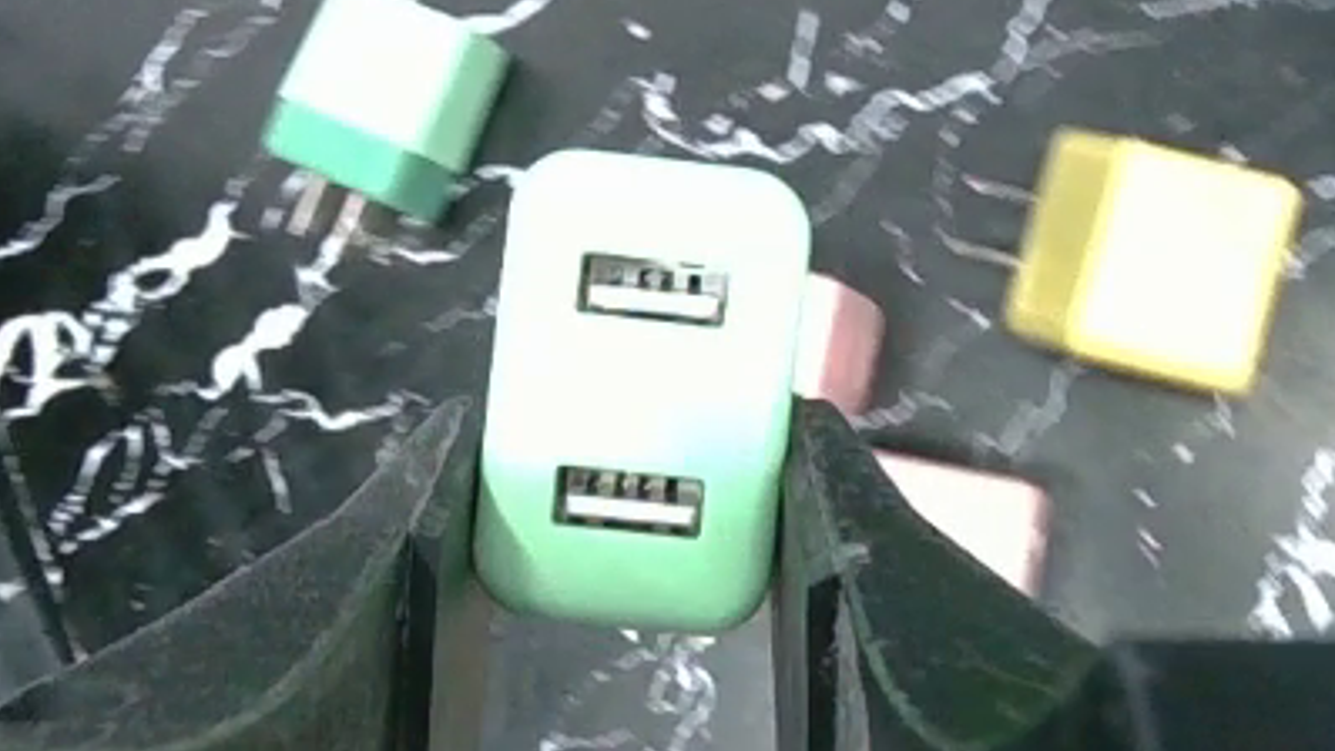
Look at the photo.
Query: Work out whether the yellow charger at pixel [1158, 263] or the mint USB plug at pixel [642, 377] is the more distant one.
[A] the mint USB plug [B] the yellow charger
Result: B
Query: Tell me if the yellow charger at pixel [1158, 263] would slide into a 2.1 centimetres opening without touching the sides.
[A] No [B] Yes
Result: A
